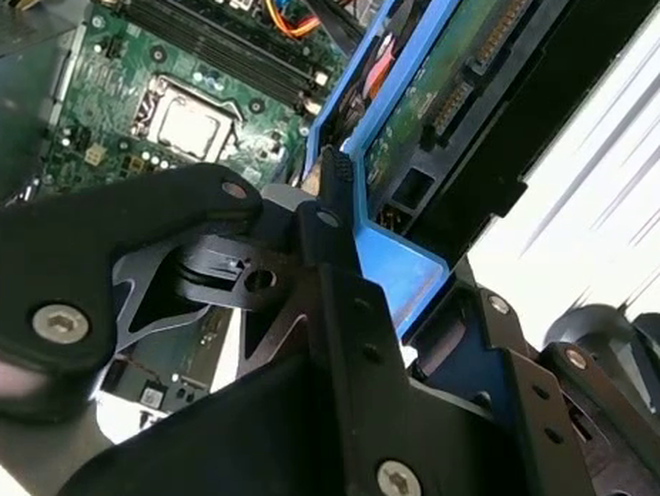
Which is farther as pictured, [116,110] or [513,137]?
[116,110]

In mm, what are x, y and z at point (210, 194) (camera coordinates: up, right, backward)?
(10, -23, -107)

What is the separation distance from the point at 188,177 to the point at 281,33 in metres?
0.293

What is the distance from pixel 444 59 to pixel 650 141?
1.234ft

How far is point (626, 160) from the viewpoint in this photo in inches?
17.36

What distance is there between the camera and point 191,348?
422 mm

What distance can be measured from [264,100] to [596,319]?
13.95 inches

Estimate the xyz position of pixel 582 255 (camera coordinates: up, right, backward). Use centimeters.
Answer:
(-0.7, 22.0, -48.5)

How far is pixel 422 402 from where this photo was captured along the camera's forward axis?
89mm

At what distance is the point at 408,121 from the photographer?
0.141 meters

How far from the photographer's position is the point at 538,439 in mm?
84

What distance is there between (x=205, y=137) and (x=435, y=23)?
0.303 metres

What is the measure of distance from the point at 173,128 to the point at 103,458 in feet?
1.242

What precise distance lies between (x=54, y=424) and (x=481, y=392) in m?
0.071

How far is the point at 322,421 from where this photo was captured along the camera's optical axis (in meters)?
0.073

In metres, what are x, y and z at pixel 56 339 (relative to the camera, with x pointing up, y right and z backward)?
(-0.011, -0.033, -0.068)

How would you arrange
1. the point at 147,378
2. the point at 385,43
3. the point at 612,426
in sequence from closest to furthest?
1. the point at 612,426
2. the point at 385,43
3. the point at 147,378

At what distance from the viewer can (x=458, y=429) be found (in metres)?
0.087

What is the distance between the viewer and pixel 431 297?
136 mm

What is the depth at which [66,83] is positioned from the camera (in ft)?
1.337

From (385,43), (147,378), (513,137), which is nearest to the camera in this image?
(513,137)

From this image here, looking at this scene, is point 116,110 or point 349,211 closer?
point 349,211
